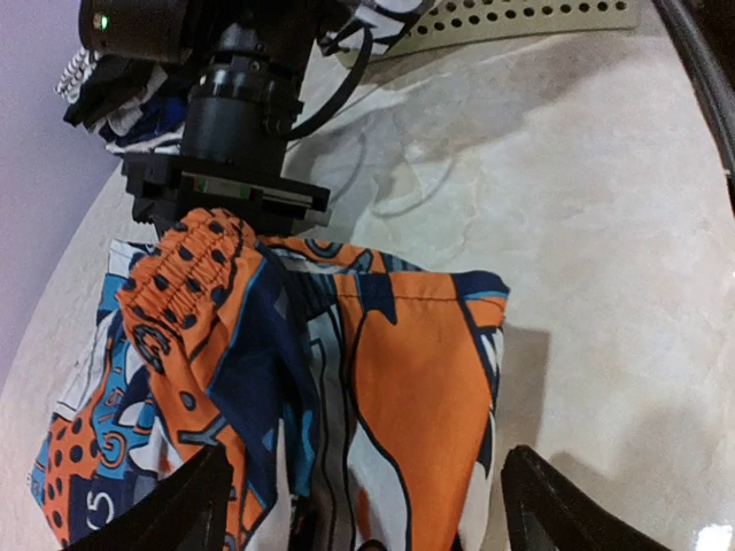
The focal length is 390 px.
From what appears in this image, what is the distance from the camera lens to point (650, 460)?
105 mm

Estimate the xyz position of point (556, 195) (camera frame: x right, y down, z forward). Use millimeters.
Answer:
(97, -37, 179)

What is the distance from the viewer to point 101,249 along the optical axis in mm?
386

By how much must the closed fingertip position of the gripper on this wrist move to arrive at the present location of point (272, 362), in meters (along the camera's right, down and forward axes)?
(-0.030, -0.023, 0.027)

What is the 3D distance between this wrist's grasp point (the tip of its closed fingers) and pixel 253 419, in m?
0.04

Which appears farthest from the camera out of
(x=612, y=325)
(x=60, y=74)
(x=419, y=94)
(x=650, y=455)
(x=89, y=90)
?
(x=60, y=74)

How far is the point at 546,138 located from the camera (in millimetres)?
200

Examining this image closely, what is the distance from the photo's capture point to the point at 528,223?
0.18 metres

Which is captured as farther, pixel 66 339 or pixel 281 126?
pixel 66 339

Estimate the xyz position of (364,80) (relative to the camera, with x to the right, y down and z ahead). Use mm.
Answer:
(0, -164, 312)

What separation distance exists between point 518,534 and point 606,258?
0.12 meters

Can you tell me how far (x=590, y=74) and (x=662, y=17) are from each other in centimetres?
11.9

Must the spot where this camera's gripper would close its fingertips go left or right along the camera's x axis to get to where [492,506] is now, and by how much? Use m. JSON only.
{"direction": "right", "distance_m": 0.048}

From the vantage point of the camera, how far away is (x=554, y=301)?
0.15 metres

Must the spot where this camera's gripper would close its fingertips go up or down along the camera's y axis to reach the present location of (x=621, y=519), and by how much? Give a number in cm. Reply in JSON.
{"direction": "down", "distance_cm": 3.7}

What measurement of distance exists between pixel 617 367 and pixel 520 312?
0.159 ft

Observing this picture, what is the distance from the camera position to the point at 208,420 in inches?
4.38

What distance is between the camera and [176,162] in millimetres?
141

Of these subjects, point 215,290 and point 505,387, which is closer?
point 215,290

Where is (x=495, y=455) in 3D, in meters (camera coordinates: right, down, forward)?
(0.050, 0.071, 0.134)

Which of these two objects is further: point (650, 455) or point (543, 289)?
point (543, 289)

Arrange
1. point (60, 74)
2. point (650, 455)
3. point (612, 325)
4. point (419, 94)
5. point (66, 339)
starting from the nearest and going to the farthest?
point (650, 455)
point (612, 325)
point (419, 94)
point (66, 339)
point (60, 74)

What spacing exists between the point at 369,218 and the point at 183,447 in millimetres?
157

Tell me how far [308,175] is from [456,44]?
17.1 cm

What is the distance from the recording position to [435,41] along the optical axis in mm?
286

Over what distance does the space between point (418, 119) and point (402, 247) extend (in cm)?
10.5

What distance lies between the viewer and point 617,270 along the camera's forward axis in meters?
0.15
